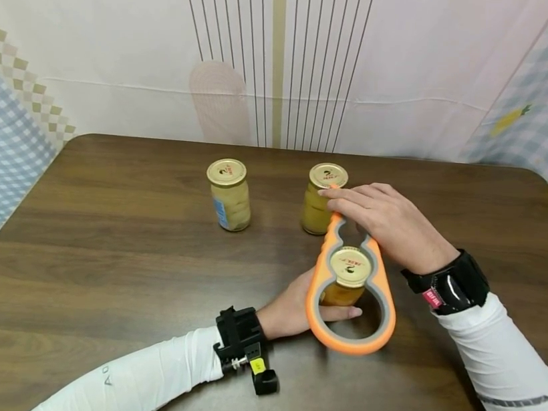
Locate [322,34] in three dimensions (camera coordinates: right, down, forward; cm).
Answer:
(7.0, -27.3, 45.8)

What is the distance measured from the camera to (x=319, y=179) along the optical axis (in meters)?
0.445

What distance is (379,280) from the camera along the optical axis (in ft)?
1.080

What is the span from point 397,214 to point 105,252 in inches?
17.50

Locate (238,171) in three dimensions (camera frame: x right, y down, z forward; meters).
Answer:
(-0.049, -0.053, 0.451)

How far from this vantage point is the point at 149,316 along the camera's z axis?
45.7cm

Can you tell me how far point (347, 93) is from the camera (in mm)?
546

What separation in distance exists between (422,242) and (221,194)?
10.96 inches

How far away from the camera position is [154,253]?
1.707 ft

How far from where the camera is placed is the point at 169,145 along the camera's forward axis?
68.0cm

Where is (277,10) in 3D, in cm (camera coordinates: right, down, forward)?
(0.5, -29.3, 43.4)

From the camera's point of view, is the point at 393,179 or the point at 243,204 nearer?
the point at 243,204

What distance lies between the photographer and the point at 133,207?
57.7 cm

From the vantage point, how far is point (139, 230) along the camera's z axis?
0.546 m

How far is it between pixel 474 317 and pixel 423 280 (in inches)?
2.42

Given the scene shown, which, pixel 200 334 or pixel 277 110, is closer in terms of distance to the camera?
pixel 200 334

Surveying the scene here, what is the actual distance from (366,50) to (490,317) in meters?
0.426

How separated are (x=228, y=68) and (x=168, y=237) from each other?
1.057 feet

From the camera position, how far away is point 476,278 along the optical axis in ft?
1.072

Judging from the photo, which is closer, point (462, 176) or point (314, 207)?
point (314, 207)

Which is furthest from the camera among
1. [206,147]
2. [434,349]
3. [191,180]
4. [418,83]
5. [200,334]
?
[206,147]

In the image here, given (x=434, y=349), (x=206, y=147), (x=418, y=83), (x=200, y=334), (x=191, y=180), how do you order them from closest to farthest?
(x=200, y=334) < (x=434, y=349) < (x=418, y=83) < (x=191, y=180) < (x=206, y=147)

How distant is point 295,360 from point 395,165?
0.475 m
